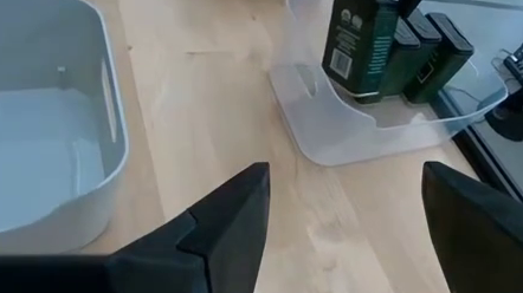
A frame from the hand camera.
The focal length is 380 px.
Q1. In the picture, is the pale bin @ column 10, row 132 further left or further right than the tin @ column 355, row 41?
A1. left

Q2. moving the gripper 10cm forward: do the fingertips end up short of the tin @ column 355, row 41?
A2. yes

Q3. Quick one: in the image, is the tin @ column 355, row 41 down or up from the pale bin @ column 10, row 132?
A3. up

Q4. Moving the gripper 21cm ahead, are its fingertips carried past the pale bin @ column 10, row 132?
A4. yes

